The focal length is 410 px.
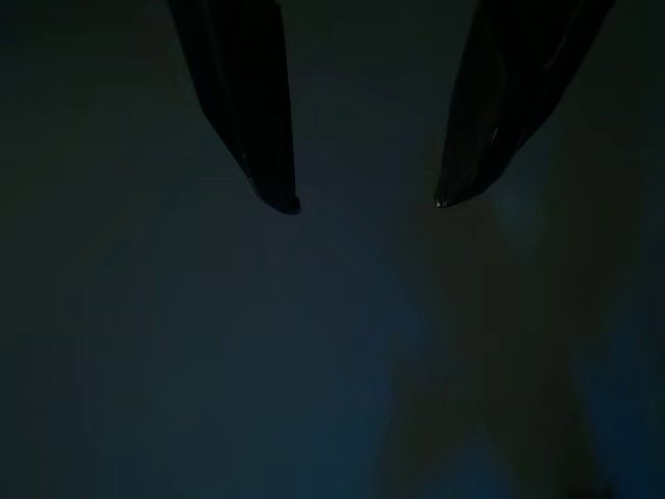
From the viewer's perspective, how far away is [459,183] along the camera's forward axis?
0.096 m

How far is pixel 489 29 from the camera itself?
71 mm

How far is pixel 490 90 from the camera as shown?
0.076m

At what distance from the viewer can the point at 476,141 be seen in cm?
8.5

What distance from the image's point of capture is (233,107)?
7.2cm

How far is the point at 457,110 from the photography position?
92 millimetres

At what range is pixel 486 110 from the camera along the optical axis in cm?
7.8
